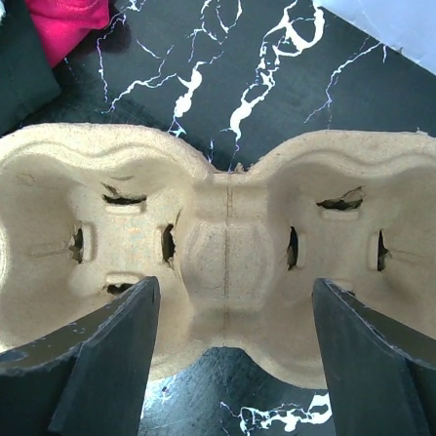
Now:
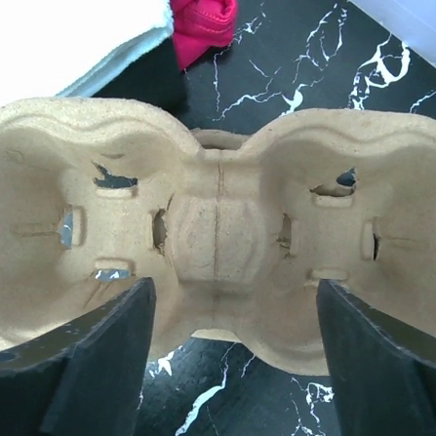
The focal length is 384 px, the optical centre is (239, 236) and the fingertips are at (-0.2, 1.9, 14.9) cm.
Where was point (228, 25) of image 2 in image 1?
[93, 0]
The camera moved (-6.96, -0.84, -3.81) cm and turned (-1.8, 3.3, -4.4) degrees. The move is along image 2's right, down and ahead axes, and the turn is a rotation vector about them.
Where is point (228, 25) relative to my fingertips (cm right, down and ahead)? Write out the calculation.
Same point in image 1: (93, 0)
Lens distortion: small
Without the rotation = (93, 0) rotated by (1.8, -3.3, 4.4) degrees = (84, -35)
Disparity in x = 84 - 228 = -144 px
Pixels from centre = 84 - 239 = -155 px
Depth = (focal length * move right - pixels from centre * move ahead) / disparity = (384 * (-6.96) - (-155) * (-3.81)) / (-144) = (-2672.64 - 590.55) / (-144) = -3263.19 / (-144) = 22.7 cm
Right of the camera = (x - centre x) * depth / focal length = (228 - 239) * 22.7 / 384 = -0.7 cm
Down from the camera = (y - centre y) * depth / focal length = (25 - 236) * 22.7 / 384 = -12.5 cm
Offset = (right, down, depth) - fingertips = (-0.7, -12.5, 22.7) - (-0.2, 1.9, 14.9) = (-0.5, -14.4, 7.8) cm
Between the fingers? no
